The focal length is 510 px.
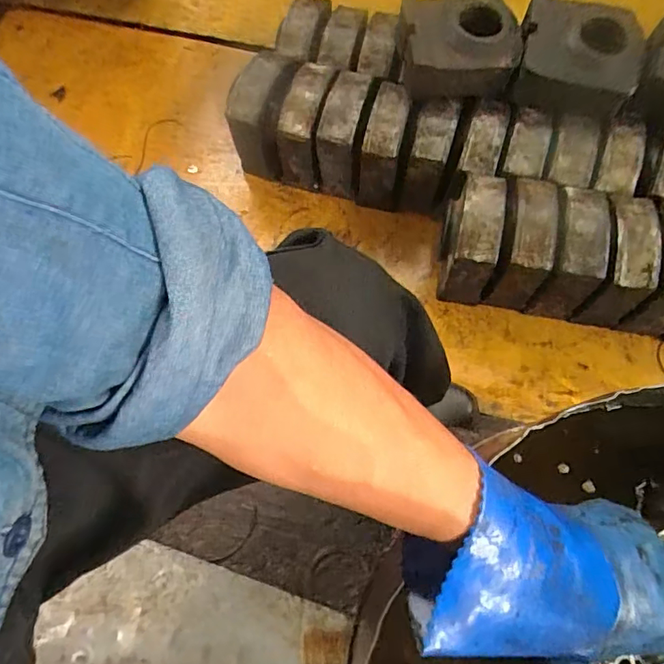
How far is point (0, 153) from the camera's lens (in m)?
0.161

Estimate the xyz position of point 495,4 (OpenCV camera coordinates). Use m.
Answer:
(0.260, -0.520, 0.801)

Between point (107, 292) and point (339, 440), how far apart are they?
5.12 inches

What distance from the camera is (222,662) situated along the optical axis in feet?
2.338

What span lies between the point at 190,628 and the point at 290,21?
3.397 ft

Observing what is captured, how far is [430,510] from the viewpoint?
11.15 inches

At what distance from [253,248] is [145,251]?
0.051 meters

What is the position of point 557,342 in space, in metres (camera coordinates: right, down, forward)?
(0.392, 0.018, 0.889)

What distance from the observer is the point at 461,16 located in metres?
0.791

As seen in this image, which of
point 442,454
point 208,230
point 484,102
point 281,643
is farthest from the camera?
point 484,102

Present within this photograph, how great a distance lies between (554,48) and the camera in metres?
0.852

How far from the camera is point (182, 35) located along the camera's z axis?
1.175 meters

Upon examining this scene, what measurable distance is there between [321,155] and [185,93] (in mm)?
564

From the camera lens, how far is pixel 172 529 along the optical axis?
0.781m

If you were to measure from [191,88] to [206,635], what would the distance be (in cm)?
114.3

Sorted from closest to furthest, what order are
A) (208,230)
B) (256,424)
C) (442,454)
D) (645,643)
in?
(208,230)
(256,424)
(442,454)
(645,643)

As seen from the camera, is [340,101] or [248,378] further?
[340,101]

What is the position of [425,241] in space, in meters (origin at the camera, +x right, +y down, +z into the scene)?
(0.187, -0.180, 1.017)

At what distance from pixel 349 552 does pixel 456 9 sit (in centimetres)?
84.4

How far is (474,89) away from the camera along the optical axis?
838mm

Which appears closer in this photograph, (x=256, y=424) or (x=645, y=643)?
(x=256, y=424)

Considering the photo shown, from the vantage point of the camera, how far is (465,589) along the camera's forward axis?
0.284m
